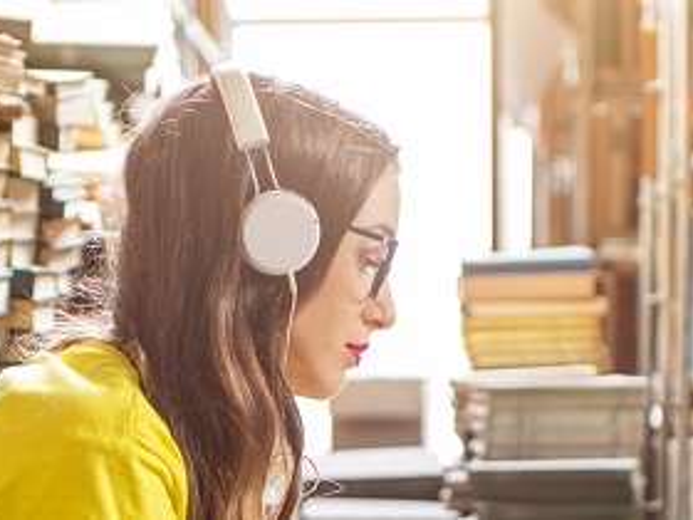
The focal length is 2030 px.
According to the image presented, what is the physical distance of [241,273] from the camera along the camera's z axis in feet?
5.44

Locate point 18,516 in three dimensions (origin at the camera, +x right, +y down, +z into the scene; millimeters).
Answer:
(-226, 177, 1392)

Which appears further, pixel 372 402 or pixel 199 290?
pixel 372 402

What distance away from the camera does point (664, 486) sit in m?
4.54

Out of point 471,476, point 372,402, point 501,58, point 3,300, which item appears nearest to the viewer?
point 3,300

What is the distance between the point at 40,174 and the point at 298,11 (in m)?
4.11

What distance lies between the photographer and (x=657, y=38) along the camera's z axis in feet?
15.9

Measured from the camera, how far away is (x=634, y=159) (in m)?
5.60

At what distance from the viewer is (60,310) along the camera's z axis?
2.15m

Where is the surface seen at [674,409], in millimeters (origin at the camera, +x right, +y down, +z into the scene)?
(686, 314, 4325)

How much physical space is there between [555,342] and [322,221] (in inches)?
117

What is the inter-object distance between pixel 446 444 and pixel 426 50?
50.3 inches

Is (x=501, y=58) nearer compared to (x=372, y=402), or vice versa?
(x=372, y=402)

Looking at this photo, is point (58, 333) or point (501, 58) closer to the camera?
point (58, 333)

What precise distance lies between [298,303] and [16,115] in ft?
2.62

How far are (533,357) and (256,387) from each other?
9.80 ft

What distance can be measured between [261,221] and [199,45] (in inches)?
108

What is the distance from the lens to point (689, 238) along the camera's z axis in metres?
3.80

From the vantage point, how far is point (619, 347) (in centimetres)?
545

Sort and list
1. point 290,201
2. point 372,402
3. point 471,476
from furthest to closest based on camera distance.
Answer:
point 372,402, point 471,476, point 290,201

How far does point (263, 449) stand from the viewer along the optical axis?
1658 mm

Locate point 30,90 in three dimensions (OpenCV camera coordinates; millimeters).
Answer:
(-401, -216, 2568)

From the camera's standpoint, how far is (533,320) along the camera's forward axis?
15.1 feet
